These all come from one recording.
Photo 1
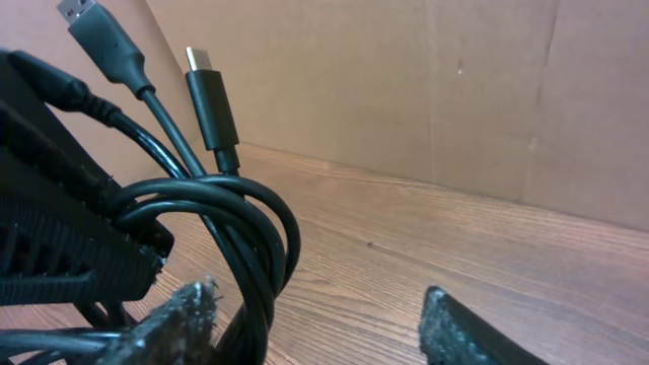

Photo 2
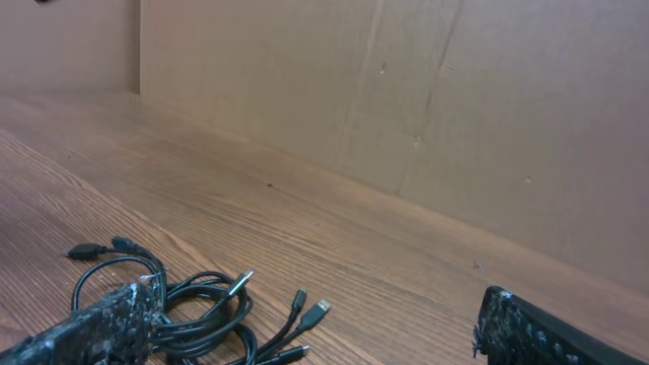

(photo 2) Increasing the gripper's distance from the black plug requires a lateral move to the right.
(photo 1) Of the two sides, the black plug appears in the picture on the left.
